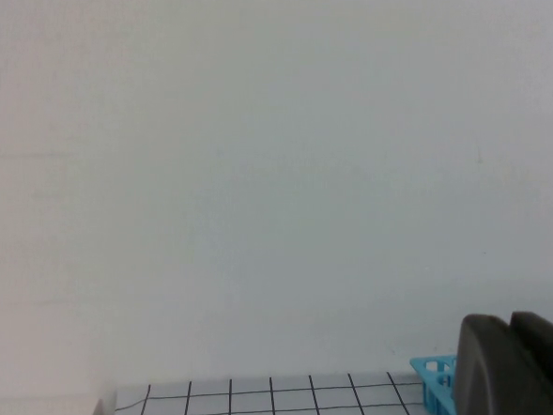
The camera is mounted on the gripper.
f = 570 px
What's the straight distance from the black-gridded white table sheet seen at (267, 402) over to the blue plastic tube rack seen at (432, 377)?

In the real scene, the black-gridded white table sheet seen at (267, 402) and the blue plastic tube rack seen at (432, 377) are separated by 0.179 m, point to point.

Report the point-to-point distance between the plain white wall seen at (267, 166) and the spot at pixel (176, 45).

The estimated distance from the spot at pixel (176, 45) to the plain white wall seen at (267, 166) is 0.154 m.

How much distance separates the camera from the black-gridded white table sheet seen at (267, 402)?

The range from the camera to the black-gridded white table sheet seen at (267, 402) is 0.628 m.

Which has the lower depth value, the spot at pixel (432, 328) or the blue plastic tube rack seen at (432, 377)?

Comparing the spot at pixel (432, 328) with the blue plastic tube rack seen at (432, 377), the nearer to the camera is the blue plastic tube rack seen at (432, 377).

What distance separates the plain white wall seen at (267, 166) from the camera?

The plain white wall seen at (267, 166) appears at a camera distance of 0.618 m.

